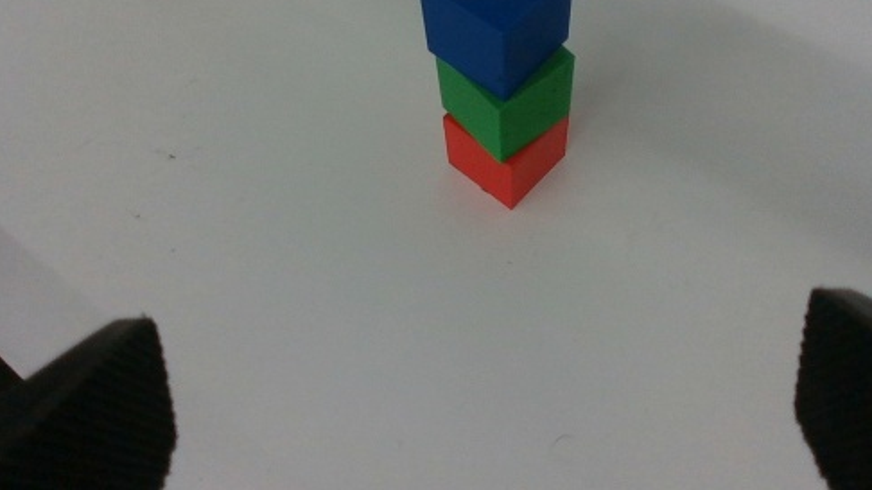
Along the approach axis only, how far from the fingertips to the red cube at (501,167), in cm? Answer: About 31 centimetres.
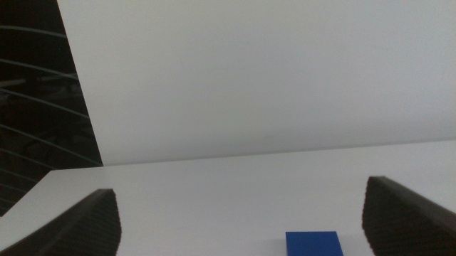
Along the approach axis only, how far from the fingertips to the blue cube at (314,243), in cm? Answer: About 15 centimetres.
